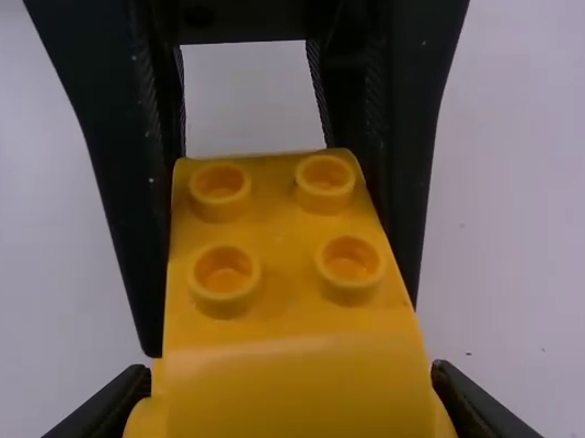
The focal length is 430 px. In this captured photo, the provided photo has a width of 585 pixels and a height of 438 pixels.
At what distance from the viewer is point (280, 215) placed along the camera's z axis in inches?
2.88

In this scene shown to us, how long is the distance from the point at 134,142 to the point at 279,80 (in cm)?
15.6

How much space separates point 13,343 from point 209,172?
8.1 cm

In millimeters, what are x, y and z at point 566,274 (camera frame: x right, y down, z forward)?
(88, 18, 137)

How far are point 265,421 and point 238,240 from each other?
0.028 meters

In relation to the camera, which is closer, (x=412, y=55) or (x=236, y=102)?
(x=412, y=55)

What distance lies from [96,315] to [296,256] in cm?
7.8

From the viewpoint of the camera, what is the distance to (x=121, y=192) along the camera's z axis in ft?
0.212

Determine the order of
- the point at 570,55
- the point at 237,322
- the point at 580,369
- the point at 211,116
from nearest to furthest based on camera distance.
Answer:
the point at 237,322 → the point at 580,369 → the point at 211,116 → the point at 570,55

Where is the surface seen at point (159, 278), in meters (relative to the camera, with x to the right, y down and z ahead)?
(-0.022, 0.010, 0.069)

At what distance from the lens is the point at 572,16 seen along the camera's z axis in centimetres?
27.7

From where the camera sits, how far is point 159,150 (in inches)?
2.62

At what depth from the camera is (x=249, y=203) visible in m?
0.074

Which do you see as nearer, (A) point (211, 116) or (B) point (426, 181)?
(B) point (426, 181)

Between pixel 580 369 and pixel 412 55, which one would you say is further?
pixel 580 369

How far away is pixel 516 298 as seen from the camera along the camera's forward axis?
129mm

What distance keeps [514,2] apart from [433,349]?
0.271m

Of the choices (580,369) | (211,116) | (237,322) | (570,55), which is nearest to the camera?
(237,322)

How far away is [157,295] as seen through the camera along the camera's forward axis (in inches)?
2.77

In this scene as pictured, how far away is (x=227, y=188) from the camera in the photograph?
0.076 m

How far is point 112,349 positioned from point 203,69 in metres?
0.147

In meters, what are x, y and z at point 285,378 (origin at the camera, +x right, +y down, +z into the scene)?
(-0.001, 0.022, 0.057)

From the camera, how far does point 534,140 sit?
0.185 metres
